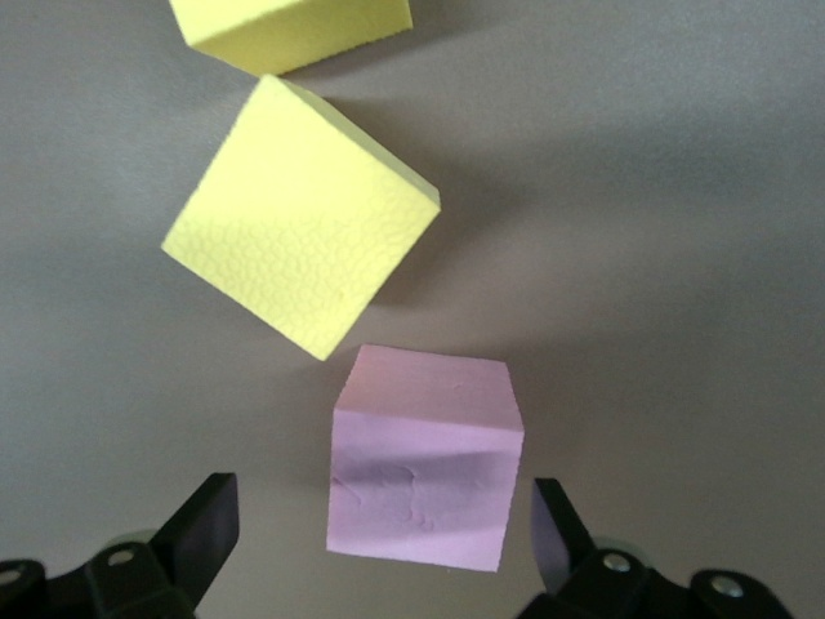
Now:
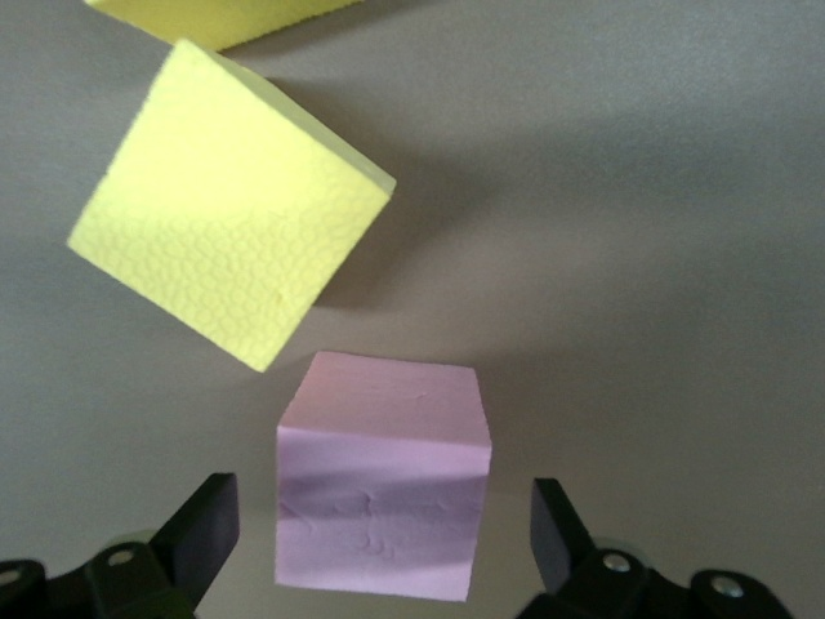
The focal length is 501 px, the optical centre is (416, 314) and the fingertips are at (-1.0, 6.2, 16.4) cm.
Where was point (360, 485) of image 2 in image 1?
[405, 464]
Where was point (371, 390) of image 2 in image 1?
[414, 380]
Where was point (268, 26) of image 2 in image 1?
[327, 52]
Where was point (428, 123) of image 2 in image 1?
[468, 138]
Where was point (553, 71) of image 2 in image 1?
[584, 91]
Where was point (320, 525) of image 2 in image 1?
[368, 499]
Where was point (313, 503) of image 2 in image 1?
[363, 479]
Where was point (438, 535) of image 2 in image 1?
[474, 511]
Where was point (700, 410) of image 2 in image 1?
[717, 406]
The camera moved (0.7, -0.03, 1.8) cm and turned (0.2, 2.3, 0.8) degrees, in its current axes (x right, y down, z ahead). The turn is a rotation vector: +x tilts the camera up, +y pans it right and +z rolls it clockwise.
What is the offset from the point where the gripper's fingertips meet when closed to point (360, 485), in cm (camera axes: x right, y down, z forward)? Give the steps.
Match in image 1: (405, 464)
Lens distortion: small
Corrected for the turn = (405, 464) rotated by (-0.2, -2.3, -0.8) degrees = (387, 466)
Parallax in x = 387 - 360 = 27 px
Pixels from centre = 387 - 416 = -29 px
Depth = (focal length · move right - pixels from centre · move ahead) / parallax = (501 · 0.7 - (-29) · 1.8) / 27 = (350.7 - (-52.2)) / 27 = 402.9 / 27 = 14.9 cm
Right of the camera = (x - centre x) · depth / focal length = (360 - 416) · 14.9 / 501 = -1.7 cm
Down from the camera = (y - centre y) · depth / focal length = (485 - 314) · 14.9 / 501 = 5.1 cm
Offset = (right, down, depth) - fingertips = (-1.7, 5.1, 14.9) - (-1.0, 6.2, 16.4) = (-0.7, -1.1, -1.5) cm
Between the fingers? maybe
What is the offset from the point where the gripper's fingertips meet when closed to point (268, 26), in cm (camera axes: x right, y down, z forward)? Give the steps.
Match in image 1: (327, 52)
Lens distortion: small
Corrected for the turn = (327, 52) rotated by (-0.2, -2.3, -0.8) degrees = (303, 54)
Parallax in x = 303 - 268 = 35 px
Pixels from centre = 303 - 416 = -113 px
Depth = (focal length · move right - pixels from centre · move ahead) / parallax = (501 · 0.7 - (-113) · 1.8) / 35 = (350.7 - (-203.4)) / 35 = 554.1 / 35 = 15.8 cm
Right of the camera = (x - centre x) · depth / focal length = (268 - 416) · 15.8 / 501 = -4.7 cm
Down from the camera = (y - centre y) · depth / focal length = (26 - 314) · 15.8 / 501 = -9.1 cm
Offset = (right, down, depth) - fingertips = (-4.7, -9.1, 15.8) - (-1.0, 6.2, 16.4) = (-3.7, -15.3, -0.6) cm
Between the fingers? no
